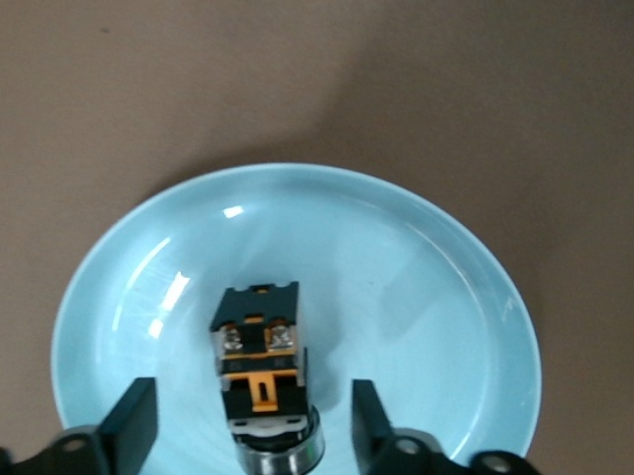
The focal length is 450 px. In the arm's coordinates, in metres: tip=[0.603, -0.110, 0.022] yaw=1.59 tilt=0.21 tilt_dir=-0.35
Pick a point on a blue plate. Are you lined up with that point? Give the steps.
Blue plate: at (431, 308)
Going straight down, the gripper lands at: (253, 414)
Error right in the image: about 0.066 m
Error up in the image: about 0.034 m
Image right, in the arm's axes = (cos(yaw), sin(yaw)) = (cos(1.59), sin(1.59)) = (-0.019, 1.000)
Image up, in the arm's axes = (-sin(yaw), cos(yaw)) = (-1.000, -0.019)
Move = error right * image right + error up * image up = 0.066 * (-0.019, 1.000) + 0.034 * (-1.000, -0.019) = (-0.035, 0.065) m
Target = tip + move = (0.603, -0.110) + (-0.035, 0.065) = (0.568, -0.045) m
Length of the move = sqrt((-0.035)^2 + 0.065^2) = 0.074 m
Lined up (within 0.02 m)? 0.074 >= 0.02, so no
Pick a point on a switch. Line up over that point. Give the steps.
Switch: at (264, 384)
Going straight down, the gripper lands at: (253, 414)
Error right in the image: about 0.006 m
Error up in the image: about 0.021 m
Image right, in the arm's axes = (cos(yaw), sin(yaw)) = (cos(1.59), sin(1.59)) = (-0.019, 1.000)
Image up, in the arm's axes = (-sin(yaw), cos(yaw)) = (-1.000, -0.019)
Move = error right * image right + error up * image up = 0.006 * (-0.019, 1.000) + 0.021 * (-1.000, -0.019) = (-0.021, 0.006) m
Target = tip + move = (0.603, -0.110) + (-0.021, 0.006) = (0.582, -0.104) m
Length of the move = sqrt((-0.021)^2 + 0.006^2) = 0.022 m
Lined up to begin with (within 0.02 m)? 0.022 >= 0.02, so no
